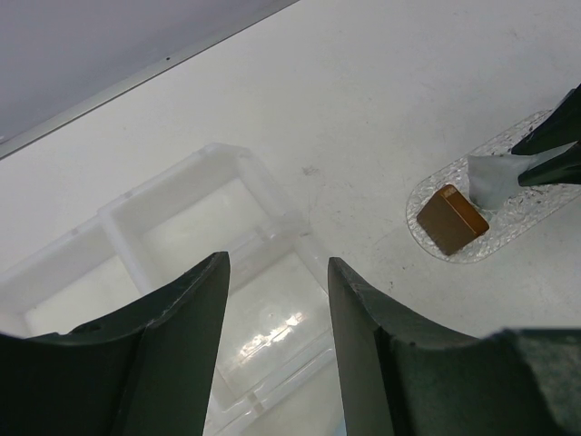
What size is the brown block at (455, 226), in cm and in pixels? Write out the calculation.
True size ≈ 5.7 cm
Opposite edges: (431, 199), (469, 242)
Apparent size = √((469 − 431)² + (242 − 199)²) = 57 px
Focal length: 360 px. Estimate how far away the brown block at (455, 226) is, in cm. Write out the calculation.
Distance = focal length × true size ÷ apparent size = 360 × 5.7 ÷ 57 = 36.0 cm
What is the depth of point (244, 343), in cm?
39.1
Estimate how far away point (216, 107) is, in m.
0.50
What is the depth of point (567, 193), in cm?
43.7
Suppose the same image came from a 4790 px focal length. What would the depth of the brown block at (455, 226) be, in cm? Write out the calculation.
Distance = focal length × true size ÷ apparent size = 4790 × 5.7 ÷ 57 = 479.0 cm
